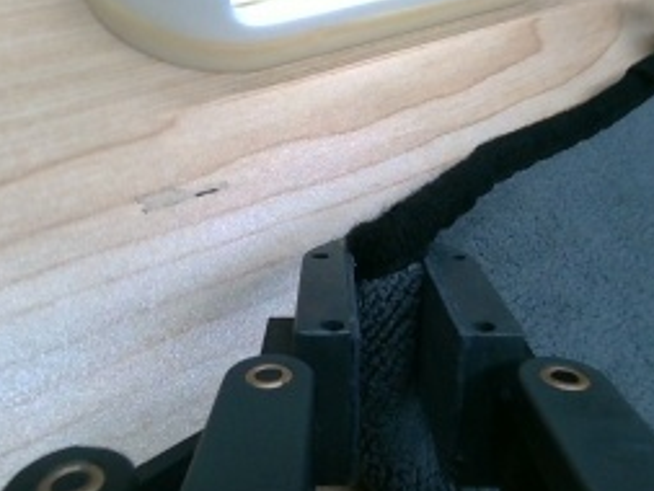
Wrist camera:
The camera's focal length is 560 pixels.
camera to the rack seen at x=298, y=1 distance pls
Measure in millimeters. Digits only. 146
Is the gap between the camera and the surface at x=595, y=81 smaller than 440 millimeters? Yes.
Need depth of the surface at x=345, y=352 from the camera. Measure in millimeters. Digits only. 75
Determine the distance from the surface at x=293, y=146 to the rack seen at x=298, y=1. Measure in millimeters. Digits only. 39
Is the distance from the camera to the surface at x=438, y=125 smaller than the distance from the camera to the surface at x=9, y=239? No.
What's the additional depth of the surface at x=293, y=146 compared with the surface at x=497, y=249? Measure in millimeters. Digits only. 25
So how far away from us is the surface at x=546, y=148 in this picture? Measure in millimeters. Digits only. 140
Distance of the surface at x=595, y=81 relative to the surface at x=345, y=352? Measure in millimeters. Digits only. 157
